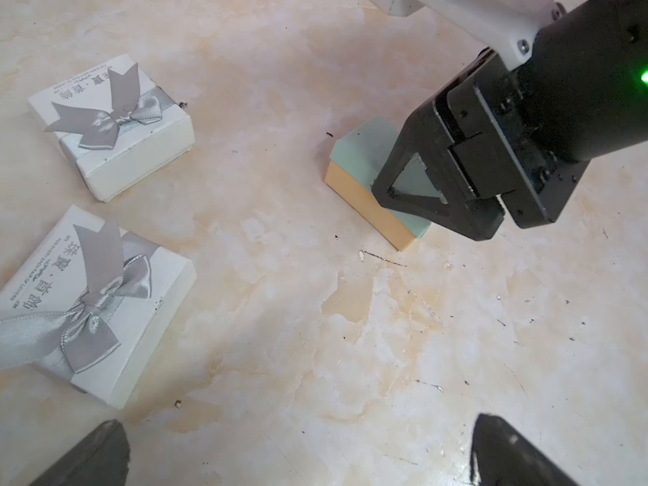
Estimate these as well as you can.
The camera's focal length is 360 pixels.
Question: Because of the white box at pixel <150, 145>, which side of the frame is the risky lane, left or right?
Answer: left

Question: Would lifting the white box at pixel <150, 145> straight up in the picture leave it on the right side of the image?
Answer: no

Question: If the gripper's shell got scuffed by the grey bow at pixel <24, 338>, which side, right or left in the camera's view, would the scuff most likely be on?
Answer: left

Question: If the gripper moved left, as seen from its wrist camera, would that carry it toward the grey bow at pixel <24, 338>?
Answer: yes

